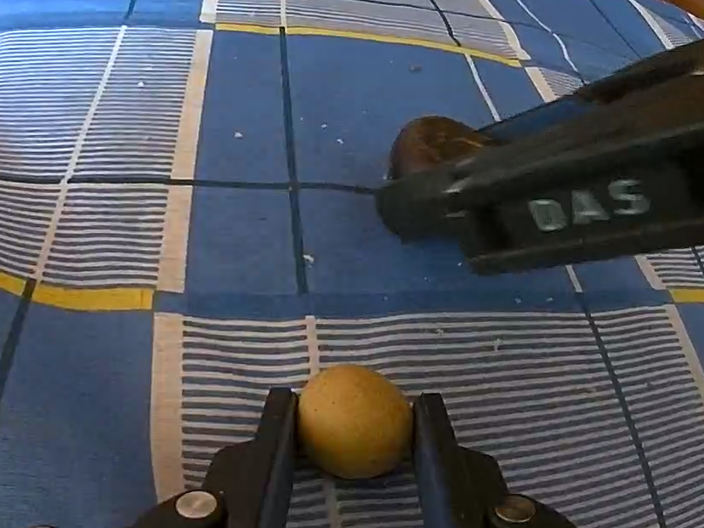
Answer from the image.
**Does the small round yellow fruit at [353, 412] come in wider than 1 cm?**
Yes

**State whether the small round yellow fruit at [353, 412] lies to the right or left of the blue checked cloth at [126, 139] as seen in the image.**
right

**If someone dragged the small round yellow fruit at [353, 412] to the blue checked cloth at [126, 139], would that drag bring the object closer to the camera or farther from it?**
farther

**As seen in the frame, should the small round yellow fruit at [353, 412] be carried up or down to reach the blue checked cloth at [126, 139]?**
up

